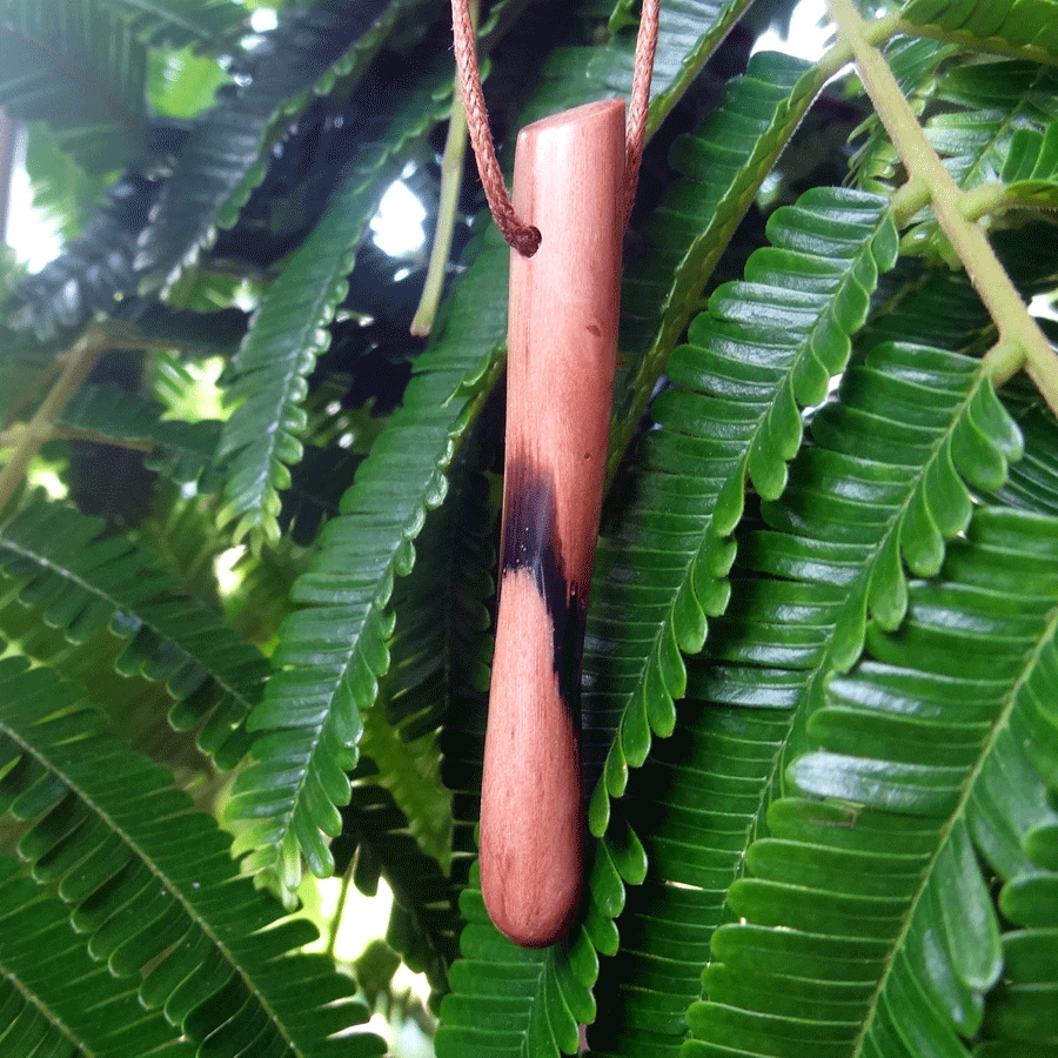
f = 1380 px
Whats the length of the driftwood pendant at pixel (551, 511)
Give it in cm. Looks like 7.1 cm.
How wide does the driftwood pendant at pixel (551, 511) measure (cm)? Looks like 0.8 cm.
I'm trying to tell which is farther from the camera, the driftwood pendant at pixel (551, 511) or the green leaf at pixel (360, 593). I think the green leaf.
